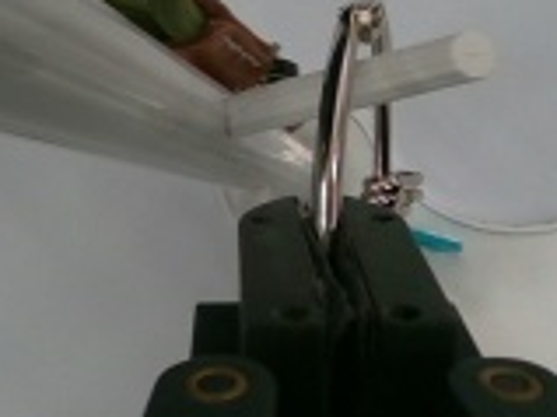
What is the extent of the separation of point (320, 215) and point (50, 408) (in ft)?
0.716

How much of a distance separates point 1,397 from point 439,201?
0.615 ft

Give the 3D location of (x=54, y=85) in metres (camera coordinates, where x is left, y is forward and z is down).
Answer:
(0.024, 0.082, -0.013)

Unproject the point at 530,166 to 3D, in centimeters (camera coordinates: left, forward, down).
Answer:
(-8.4, 25.9, -1.4)

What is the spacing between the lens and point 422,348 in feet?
0.263

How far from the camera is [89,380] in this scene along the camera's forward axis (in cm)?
29.2

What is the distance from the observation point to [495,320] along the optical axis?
0.818 ft

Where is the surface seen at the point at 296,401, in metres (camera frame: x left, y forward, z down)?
(-0.002, 0.081, 0.020)

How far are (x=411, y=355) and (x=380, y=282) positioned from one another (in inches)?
0.45

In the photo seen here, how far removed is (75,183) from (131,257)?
37 mm

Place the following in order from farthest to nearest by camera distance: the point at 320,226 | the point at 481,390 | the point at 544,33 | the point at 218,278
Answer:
the point at 218,278, the point at 544,33, the point at 320,226, the point at 481,390

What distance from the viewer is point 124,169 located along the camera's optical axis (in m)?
0.291

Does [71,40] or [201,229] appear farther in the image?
[201,229]

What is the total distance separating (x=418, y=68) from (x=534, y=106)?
169mm

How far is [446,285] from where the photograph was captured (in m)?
0.253

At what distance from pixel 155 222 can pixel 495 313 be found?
0.414ft

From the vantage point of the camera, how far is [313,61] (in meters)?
0.277

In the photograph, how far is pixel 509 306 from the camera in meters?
0.249

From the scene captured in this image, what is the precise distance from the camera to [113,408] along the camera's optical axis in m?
0.290

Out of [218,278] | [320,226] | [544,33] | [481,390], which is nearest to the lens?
[481,390]

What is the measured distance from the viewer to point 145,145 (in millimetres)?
113

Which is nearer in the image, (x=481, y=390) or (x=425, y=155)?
(x=481, y=390)

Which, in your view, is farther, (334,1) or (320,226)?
(334,1)
